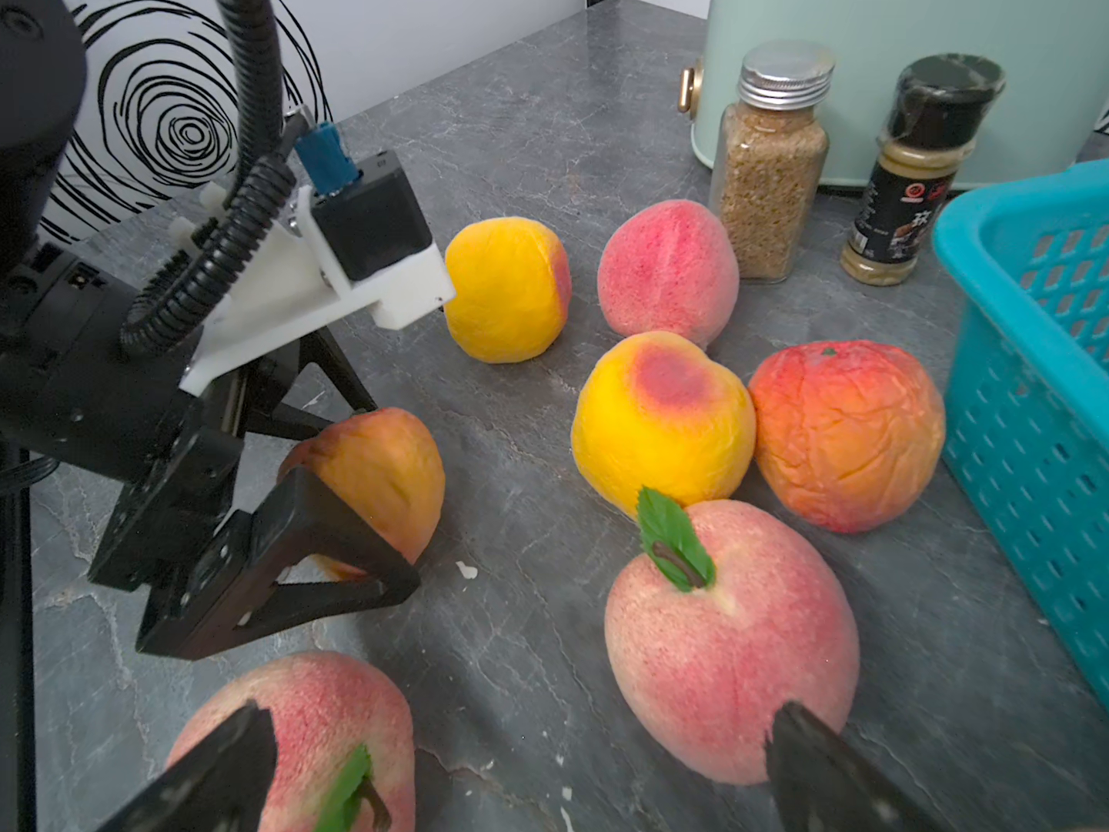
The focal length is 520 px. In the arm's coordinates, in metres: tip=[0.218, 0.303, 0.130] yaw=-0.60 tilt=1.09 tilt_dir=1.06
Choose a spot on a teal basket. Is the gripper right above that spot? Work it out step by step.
Teal basket: at (1103, 255)
Spot straight below the gripper: (575, 729)
Gap right in the image ≈ 0.216 m
Gap up in the image ≈ 0.142 m
Image right, in the arm's axes = (cos(yaw), sin(yaw)) = (cos(-0.60), sin(-0.60)) = (0.825, -0.565)
Image up, in the arm's axes = (-sin(yaw), cos(yaw)) = (0.565, 0.825)
Move = gap right * image right + gap up * image up = 0.216 * (0.825, -0.565) + 0.142 * (0.565, 0.825) = (0.258, -0.005) m
Target = tip + move = (0.218, 0.303) + (0.258, -0.005) = (0.476, 0.298) m
Distance to move = sqrt(0.258^2 + (-0.005)^2) = 0.258 m
Lined up (within 0.02 m)? 0.258 >= 0.02, so no
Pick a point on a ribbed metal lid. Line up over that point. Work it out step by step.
Ribbed metal lid: at (790, 66)
Spot straight below the gripper: (575, 729)
Gap right in the image ≈ 0.122 m
Gap up in the image ≈ 0.246 m
Image right, in the arm's axes = (cos(yaw), sin(yaw)) = (cos(-0.60), sin(-0.60)) = (0.825, -0.565)
Image up, in the arm's axes = (-sin(yaw), cos(yaw)) = (0.565, 0.825)
Move = gap right * image right + gap up * image up = 0.122 * (0.825, -0.565) + 0.246 * (0.565, 0.825) = (0.240, 0.134) m
Target = tip + move = (0.218, 0.303) + (0.240, 0.134) = (0.458, 0.437) m
Distance to move = sqrt(0.240^2 + 0.134^2) = 0.275 m
Lined up to begin with (within 0.02 m)? 0.275 >= 0.02, so no
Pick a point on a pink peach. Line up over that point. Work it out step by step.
Pink peach: at (667, 268)
Spot straight below the gripper: (575, 729)
Gap right in the image ≈ 0.056 m
Gap up in the image ≈ 0.174 m
Image right, in the arm's axes = (cos(yaw), sin(yaw)) = (cos(-0.60), sin(-0.60)) = (0.825, -0.565)
Image up, in the arm's axes = (-sin(yaw), cos(yaw)) = (0.565, 0.825)
Move = gap right * image right + gap up * image up = 0.056 * (0.825, -0.565) + 0.174 * (0.565, 0.825) = (0.145, 0.112) m
Target = tip + move = (0.218, 0.303) + (0.145, 0.112) = (0.363, 0.415) m
Distance to move = sqrt(0.145^2 + 0.112^2) = 0.183 m
Lined up to begin with (within 0.02 m)? 0.183 >= 0.02, so no
